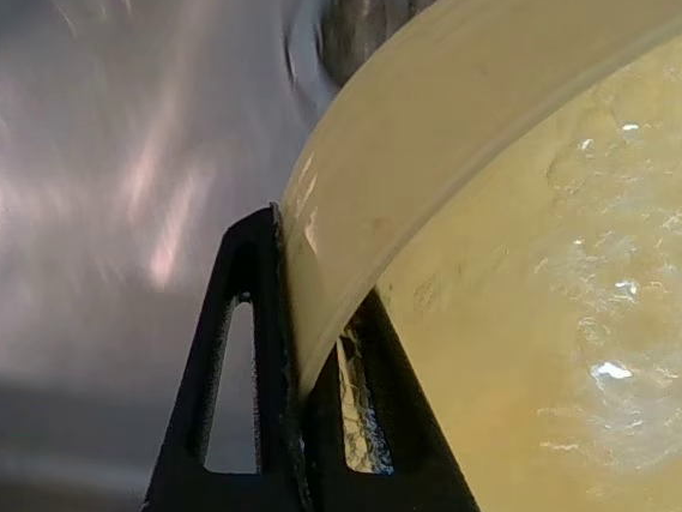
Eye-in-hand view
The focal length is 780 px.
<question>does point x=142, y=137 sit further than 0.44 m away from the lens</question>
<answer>No.</answer>
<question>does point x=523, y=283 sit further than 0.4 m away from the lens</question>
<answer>No.</answer>
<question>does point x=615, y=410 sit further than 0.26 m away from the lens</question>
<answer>No.</answer>
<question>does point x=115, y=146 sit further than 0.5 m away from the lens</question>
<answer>No.</answer>
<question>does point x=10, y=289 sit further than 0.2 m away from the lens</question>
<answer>Yes.</answer>
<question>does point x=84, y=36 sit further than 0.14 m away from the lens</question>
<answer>Yes.</answer>
